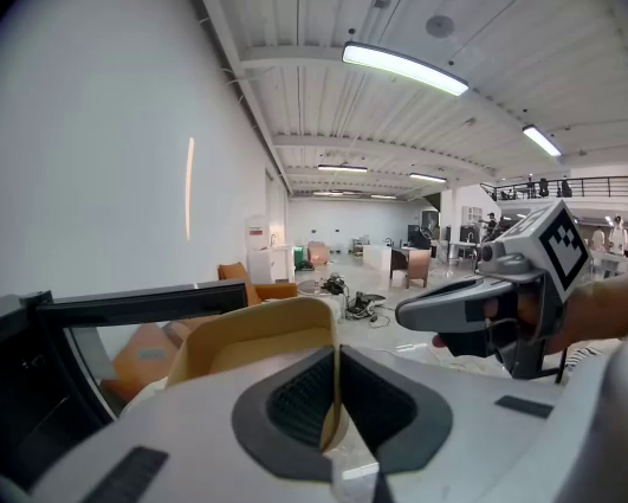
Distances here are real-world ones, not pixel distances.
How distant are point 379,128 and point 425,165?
2.10 metres

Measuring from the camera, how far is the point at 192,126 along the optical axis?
41.17 inches

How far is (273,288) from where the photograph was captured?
193.7cm

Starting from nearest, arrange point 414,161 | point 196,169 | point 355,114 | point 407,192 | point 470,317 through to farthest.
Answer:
point 470,317, point 196,169, point 355,114, point 414,161, point 407,192

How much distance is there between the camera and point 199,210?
1.27 meters

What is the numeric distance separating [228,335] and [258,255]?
2.28 metres

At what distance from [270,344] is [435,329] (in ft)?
0.48

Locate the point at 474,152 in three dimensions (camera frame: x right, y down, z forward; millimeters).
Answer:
(3391, -2220, 2693)

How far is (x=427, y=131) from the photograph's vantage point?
2474 millimetres

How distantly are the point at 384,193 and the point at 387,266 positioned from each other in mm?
2208

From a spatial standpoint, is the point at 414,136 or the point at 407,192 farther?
the point at 407,192

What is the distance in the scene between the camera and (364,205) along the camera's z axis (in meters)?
4.91

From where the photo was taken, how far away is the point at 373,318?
6.965 ft

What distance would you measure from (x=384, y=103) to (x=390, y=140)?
117.1cm

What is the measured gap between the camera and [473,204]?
3.77 meters

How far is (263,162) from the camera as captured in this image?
3.20 m

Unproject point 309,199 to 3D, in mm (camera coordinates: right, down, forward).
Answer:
(-146, -1487, 5016)

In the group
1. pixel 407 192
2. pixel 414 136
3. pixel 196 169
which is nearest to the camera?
pixel 196 169

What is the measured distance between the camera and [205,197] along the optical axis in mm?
1359

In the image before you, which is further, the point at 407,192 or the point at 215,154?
the point at 407,192

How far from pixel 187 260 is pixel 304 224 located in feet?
13.31

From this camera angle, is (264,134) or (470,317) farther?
(264,134)

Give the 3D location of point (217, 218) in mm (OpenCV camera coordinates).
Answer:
(-905, -311, 1575)
